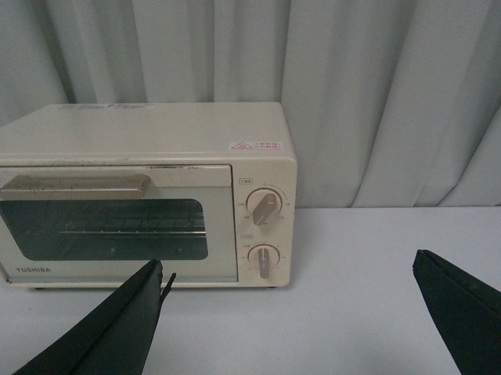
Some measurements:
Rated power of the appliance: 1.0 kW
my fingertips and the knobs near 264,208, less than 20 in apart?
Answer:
yep
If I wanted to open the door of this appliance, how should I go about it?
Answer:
Pull the wide handle gently
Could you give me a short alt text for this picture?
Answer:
A cream-coloured Toshiba countertop oven sits on a white surface in front of a pale, pleated curtain.
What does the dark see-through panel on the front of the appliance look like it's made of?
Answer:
It looks like it's made of glass.
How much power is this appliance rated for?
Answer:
1.0 kW
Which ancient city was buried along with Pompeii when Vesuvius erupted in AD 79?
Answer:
Herculaneum
